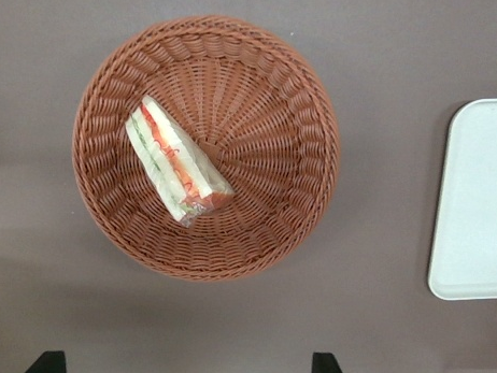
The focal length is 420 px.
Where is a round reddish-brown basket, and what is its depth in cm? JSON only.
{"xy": [284, 209], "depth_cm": 51.3}
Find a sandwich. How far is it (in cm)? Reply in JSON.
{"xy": [175, 160], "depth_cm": 41.7}
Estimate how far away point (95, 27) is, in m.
0.463
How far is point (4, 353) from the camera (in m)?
0.615
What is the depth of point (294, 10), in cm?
45.6
